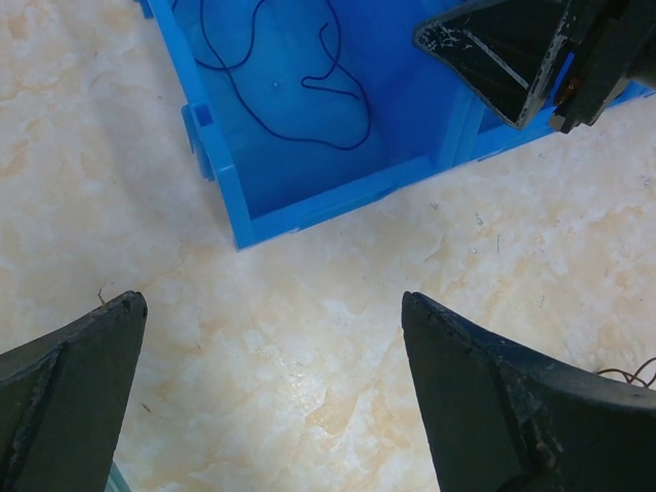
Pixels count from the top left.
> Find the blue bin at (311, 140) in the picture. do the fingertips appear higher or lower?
Lower
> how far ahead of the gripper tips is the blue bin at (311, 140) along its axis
About 20.1 cm
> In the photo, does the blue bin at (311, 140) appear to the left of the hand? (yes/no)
No
